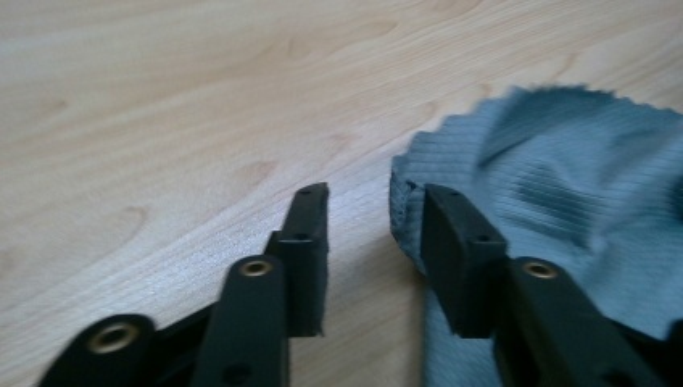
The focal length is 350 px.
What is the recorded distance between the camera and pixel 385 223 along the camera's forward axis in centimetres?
13.9

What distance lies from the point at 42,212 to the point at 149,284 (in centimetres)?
5.0

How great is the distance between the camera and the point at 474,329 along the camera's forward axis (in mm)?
73

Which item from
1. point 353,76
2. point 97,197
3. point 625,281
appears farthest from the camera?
point 353,76

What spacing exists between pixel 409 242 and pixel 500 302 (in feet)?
0.132

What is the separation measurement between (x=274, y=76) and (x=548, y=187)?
0.415 feet

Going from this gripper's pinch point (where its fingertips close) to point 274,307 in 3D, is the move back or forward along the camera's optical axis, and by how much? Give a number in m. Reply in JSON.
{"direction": "back", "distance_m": 0.053}

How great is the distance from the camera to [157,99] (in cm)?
15.4

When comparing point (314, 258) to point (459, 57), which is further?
point (459, 57)

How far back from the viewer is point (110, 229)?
0.126 metres

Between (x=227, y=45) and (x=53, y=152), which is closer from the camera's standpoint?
(x=53, y=152)

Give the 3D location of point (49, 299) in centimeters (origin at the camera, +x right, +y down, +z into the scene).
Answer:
(-9.6, 3.5, 11.4)

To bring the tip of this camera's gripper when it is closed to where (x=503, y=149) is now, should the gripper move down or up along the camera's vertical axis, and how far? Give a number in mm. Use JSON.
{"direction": "up", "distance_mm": 25}

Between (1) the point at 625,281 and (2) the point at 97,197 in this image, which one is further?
(2) the point at 97,197

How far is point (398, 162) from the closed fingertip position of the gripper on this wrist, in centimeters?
2.0

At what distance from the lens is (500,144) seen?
13.3 cm

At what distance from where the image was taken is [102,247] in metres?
0.123

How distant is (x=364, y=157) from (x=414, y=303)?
6.3cm

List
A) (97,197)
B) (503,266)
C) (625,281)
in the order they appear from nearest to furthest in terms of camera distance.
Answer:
(503,266), (625,281), (97,197)

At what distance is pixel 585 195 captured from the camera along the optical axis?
0.390ft

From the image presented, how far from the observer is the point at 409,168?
10.6 cm

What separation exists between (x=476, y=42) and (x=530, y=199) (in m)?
0.110

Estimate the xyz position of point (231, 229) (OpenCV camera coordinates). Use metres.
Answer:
(-0.041, 0.013, 0.131)

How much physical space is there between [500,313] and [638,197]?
93 millimetres

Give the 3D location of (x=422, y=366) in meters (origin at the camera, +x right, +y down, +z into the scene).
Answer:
(0.026, 0.056, 0.113)

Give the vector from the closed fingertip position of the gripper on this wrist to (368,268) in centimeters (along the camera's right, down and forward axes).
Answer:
(0.0, 2.0, 1.7)

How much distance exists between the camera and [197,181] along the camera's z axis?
139mm
